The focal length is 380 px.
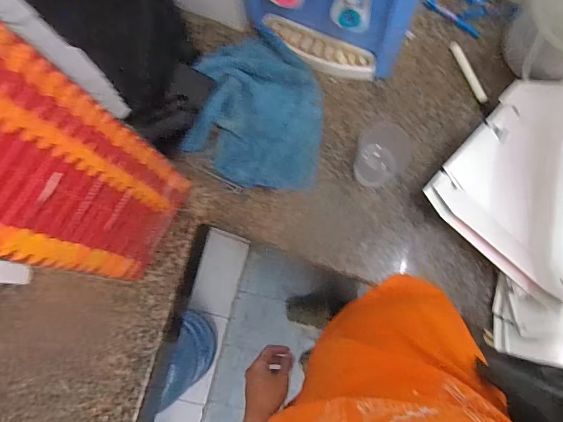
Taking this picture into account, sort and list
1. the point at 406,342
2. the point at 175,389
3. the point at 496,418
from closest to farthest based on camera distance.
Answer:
1. the point at 496,418
2. the point at 406,342
3. the point at 175,389

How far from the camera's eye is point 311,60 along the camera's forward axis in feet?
2.266

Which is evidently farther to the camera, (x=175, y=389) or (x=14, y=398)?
(x=175, y=389)

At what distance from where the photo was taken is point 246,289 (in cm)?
147.6

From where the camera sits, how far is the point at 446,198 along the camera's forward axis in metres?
0.577

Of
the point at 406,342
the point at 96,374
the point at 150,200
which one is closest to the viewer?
the point at 406,342

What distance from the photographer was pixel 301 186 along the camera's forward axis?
66.6 cm

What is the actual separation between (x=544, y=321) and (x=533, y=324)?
1.7 centimetres

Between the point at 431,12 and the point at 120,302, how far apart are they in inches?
29.46

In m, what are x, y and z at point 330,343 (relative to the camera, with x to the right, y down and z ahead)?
(0.073, 0.190, 0.541)

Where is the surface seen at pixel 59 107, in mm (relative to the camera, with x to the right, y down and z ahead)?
(-196, -94, 385)

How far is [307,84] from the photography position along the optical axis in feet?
2.235

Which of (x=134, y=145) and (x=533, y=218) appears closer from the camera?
(x=134, y=145)

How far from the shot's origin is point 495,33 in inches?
26.19

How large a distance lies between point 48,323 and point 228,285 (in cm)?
80.2

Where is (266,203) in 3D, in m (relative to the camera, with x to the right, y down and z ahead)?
(-0.019, -0.013, 0.668)

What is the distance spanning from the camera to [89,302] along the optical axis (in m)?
0.661

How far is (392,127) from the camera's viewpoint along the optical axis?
2.202ft

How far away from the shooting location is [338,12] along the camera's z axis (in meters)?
0.553

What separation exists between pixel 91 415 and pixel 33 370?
11.5 cm

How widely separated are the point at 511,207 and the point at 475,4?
1.324 ft

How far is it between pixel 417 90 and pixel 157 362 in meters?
0.648
